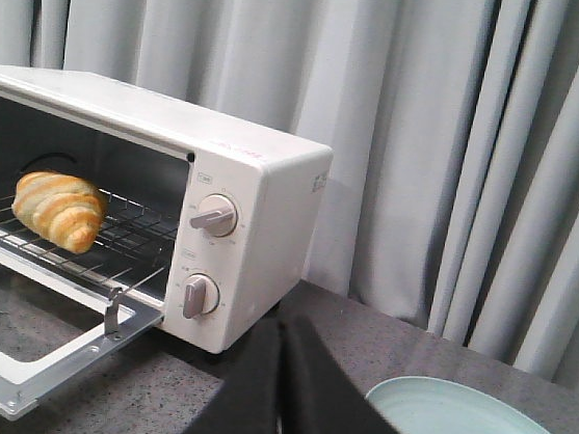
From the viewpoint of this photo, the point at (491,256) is sixty-five centimetres away.
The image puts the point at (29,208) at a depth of forty-six centimetres.
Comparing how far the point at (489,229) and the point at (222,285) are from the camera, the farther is the point at (489,229).
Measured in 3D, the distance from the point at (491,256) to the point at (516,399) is seventeen centimetres.
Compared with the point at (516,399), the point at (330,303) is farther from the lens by eleven centimetres.
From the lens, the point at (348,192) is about sixty-eight centimetres away.
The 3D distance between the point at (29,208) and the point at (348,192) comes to thirty-eight centimetres.
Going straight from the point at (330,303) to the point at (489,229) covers twenty-two centimetres.
